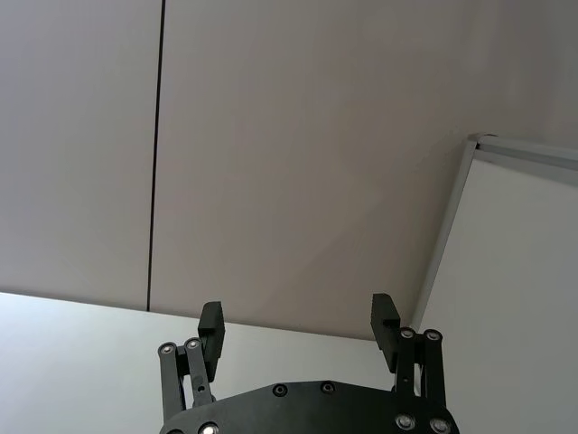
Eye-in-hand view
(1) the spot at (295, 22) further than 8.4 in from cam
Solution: Yes
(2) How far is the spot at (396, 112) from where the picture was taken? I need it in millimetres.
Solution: Roughly 473 mm from the viewpoint.
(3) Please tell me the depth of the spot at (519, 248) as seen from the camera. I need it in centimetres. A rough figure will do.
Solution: Its depth is about 36 cm.
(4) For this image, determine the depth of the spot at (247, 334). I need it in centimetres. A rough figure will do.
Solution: That's 56 cm.
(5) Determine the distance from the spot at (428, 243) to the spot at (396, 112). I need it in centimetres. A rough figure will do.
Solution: I'd say 20 cm.
